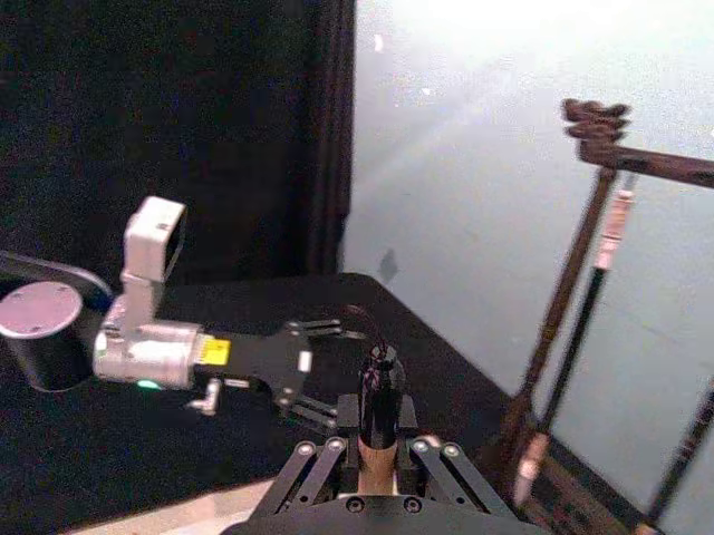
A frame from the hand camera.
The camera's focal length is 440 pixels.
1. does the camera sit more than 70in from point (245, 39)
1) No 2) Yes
1)
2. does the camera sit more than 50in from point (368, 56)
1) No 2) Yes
1)
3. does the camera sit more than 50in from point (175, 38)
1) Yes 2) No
2)
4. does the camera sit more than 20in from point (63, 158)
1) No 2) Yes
2)
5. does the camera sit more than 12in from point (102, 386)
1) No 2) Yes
2)
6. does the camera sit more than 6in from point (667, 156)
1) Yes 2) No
1)
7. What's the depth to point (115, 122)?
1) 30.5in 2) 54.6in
1)
